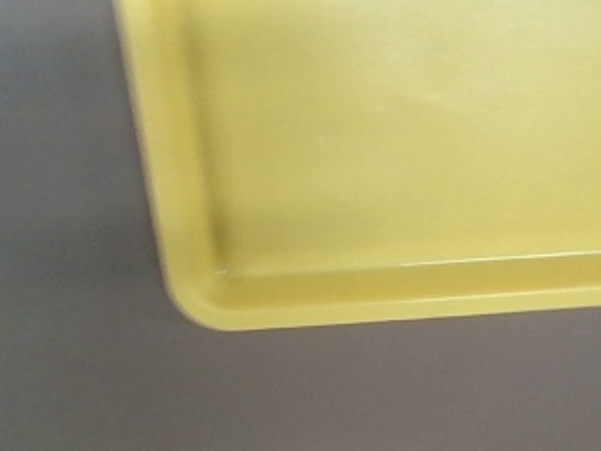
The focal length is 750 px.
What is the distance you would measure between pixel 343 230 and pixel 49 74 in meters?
0.194

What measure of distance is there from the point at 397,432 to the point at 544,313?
0.133 metres

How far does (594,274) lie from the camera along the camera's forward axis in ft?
1.489

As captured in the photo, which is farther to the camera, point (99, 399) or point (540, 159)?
point (99, 399)

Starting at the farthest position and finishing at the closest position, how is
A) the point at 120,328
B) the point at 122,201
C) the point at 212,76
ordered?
the point at 120,328, the point at 122,201, the point at 212,76

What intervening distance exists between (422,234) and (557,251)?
8.8 centimetres

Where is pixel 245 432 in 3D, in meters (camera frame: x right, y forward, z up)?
(-0.038, 0.525, -0.145)

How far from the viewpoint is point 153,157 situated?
0.433 metres

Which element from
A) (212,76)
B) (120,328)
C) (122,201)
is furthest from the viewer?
(120,328)

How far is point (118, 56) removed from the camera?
44.2 centimetres

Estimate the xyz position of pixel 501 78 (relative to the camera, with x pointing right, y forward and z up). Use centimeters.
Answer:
(11.8, 43.0, 8.6)

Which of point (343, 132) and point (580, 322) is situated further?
point (580, 322)

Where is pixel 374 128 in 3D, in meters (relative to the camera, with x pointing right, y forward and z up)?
(0.045, 0.446, 0.058)

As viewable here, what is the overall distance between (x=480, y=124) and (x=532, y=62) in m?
0.046

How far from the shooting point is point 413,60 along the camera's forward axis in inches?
16.95

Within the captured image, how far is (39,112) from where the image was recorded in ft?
1.499

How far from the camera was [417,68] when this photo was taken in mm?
432

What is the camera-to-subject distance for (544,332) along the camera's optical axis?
1.582 feet

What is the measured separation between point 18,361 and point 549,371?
359mm

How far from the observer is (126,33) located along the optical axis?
17.20 inches

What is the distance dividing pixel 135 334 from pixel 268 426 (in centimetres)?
11.2

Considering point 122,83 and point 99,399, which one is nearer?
point 122,83

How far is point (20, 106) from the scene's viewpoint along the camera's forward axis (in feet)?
1.499
